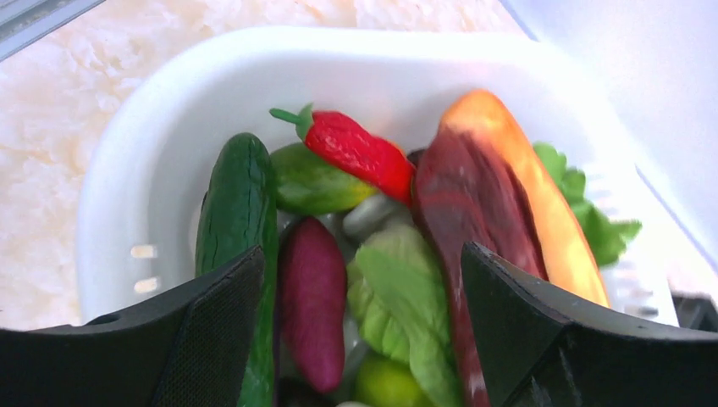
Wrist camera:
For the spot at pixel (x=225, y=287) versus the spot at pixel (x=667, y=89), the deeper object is the spot at pixel (x=667, y=89).
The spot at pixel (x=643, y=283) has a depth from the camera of 22 cm.
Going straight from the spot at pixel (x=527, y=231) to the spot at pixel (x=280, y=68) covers 15 cm.
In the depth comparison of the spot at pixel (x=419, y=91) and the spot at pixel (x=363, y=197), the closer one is the spot at pixel (x=419, y=91).
